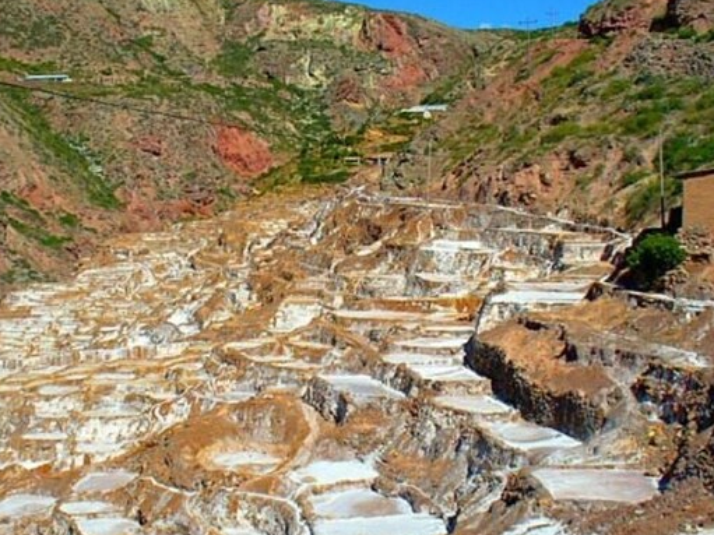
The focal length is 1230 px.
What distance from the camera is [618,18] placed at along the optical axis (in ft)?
156

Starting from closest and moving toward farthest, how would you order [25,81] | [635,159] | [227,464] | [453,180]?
[227,464] < [635,159] < [453,180] < [25,81]

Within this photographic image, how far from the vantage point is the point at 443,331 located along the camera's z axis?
27.0 m

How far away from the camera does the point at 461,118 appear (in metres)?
51.1

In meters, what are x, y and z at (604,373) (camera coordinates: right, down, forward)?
(3.77, 1.62, 18.77)

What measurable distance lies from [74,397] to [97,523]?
24.9 feet

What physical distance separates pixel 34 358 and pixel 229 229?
54.3ft

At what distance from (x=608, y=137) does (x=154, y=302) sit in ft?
49.9

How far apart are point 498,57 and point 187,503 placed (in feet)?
137

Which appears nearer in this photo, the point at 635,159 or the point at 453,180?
the point at 635,159

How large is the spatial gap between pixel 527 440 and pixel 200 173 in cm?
4787

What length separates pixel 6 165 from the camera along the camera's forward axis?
5285 centimetres

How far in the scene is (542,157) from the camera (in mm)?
38250

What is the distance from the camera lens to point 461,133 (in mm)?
49418

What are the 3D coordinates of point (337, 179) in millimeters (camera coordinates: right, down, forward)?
(-966, -4336, 60466)

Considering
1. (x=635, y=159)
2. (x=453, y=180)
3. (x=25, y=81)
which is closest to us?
(x=635, y=159)

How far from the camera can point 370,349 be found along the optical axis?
2588cm

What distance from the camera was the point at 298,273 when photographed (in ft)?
121

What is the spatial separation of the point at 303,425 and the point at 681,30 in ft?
86.8

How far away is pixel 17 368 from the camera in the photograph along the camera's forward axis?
1332 inches

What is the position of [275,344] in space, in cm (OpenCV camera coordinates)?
(-188, 179, 2849)

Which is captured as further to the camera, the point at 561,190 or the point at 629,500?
the point at 561,190

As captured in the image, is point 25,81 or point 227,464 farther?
point 25,81
